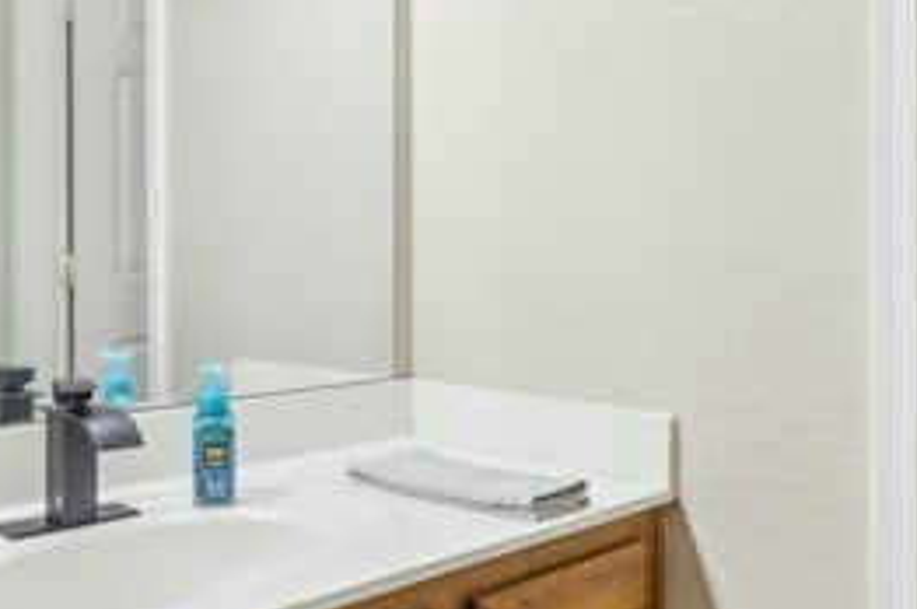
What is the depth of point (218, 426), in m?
1.380
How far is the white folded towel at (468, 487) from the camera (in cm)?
140.3
